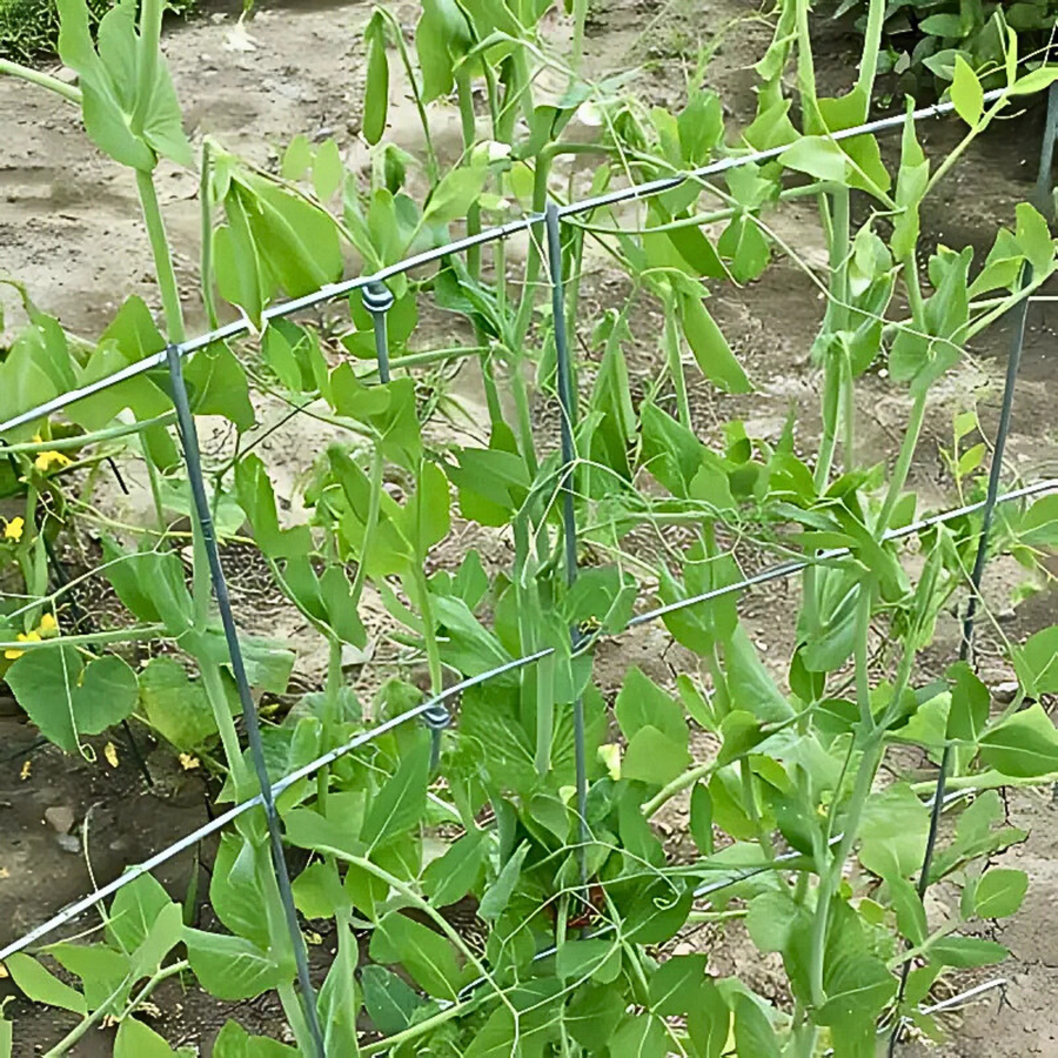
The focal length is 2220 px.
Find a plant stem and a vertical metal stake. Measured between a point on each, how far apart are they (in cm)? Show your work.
Plant stem: at (160, 256), depth ≈ 104.6 cm
Vertical metal stake: at (568, 513), depth ≈ 120.2 cm
Difference in the image plane ≈ 22.9 cm
Depth difference = 120.2 − 104.6 = 15.6 cm
Distance = √(difference in the image plane² + depth difference²) = √(22.9² + 15.6²) = 27.7 cm
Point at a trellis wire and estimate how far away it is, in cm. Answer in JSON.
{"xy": [245, 692], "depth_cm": 115.7}
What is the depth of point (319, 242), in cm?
107.0
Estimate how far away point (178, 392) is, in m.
1.067
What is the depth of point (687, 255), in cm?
119.0
